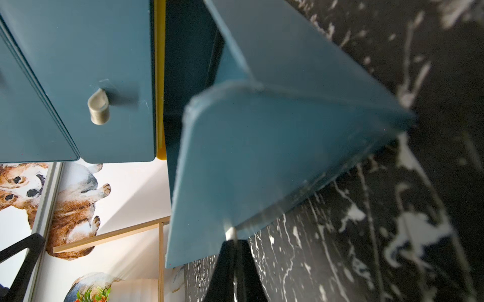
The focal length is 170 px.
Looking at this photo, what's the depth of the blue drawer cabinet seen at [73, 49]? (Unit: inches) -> 4.1 inches from the camera.
